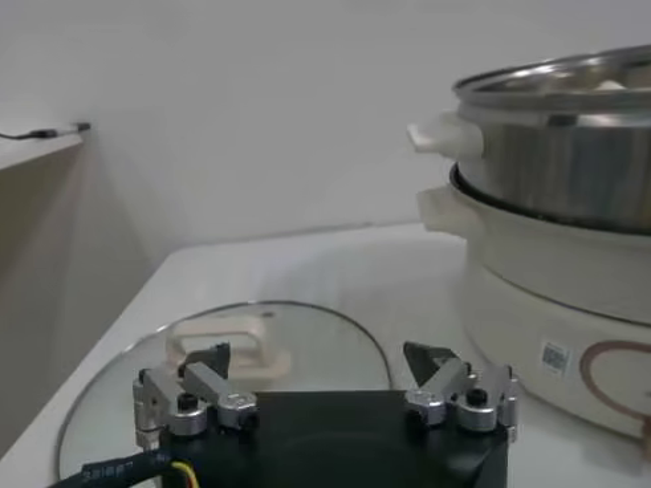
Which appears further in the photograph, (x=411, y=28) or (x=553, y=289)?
(x=411, y=28)

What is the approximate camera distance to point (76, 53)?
604 mm

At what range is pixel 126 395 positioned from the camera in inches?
15.07

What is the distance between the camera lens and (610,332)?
265 mm

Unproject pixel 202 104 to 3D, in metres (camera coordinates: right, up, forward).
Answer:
(-0.182, 0.205, 0.630)

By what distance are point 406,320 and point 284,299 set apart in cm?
14.8

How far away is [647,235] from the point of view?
0.230 meters

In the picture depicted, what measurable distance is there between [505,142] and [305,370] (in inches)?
9.62

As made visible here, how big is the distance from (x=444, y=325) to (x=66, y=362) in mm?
721

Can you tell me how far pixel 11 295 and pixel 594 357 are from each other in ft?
2.832

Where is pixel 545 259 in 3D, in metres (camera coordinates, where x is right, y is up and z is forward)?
(0.137, -0.010, 0.280)

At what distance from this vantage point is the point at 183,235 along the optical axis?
703mm

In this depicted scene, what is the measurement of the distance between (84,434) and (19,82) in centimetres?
54.9

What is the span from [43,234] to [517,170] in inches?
28.70

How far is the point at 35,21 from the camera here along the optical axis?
1.934 feet

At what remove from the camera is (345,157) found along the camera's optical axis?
657 mm

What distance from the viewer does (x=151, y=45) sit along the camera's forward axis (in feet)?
1.972

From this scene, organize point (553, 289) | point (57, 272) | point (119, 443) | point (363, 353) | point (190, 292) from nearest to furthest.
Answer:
point (553, 289), point (119, 443), point (363, 353), point (190, 292), point (57, 272)

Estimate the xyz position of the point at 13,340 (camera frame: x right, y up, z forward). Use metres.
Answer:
(-0.586, -0.181, 0.773)

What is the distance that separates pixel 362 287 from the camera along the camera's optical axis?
1.703 ft

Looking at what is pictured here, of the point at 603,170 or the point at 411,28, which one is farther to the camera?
the point at 411,28

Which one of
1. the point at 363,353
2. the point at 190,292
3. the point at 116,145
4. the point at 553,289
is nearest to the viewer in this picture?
the point at 553,289

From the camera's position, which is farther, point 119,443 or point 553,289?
point 119,443
